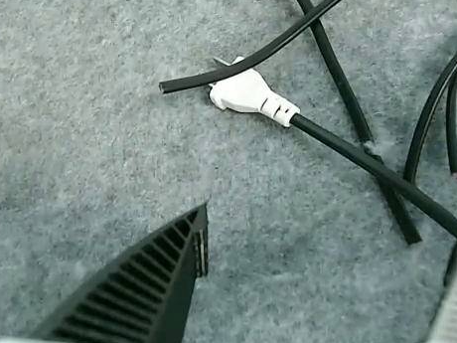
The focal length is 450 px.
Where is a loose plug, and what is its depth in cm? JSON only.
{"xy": [249, 94], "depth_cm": 19.3}
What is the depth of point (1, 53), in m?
0.253
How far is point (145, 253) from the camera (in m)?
0.106
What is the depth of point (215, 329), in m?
0.172
